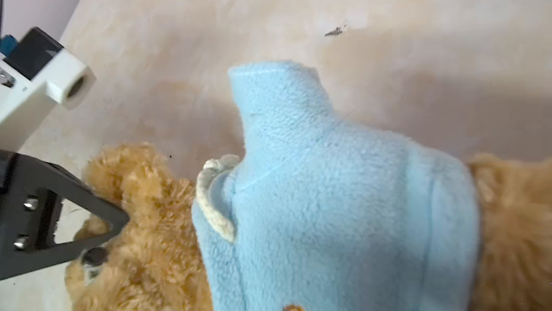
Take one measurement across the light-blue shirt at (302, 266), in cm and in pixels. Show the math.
Real size ≈ 9.3 cm
Opposite edges: (199, 239), (466, 310)
Size in pixels = √((466 - 199)² + (310 - 239)²) = 276 px
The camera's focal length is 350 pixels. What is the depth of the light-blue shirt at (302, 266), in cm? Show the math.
Distance = focal length × real size / size in pixels = 350 × 9.3 / 276 = 11.8 cm
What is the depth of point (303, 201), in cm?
12.6
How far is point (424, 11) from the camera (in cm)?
23.6
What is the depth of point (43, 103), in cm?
22.7
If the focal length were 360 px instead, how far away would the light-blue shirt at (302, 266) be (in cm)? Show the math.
Distance = focal length × real size / size in pixels = 360 × 9.3 / 276 = 12.1 cm
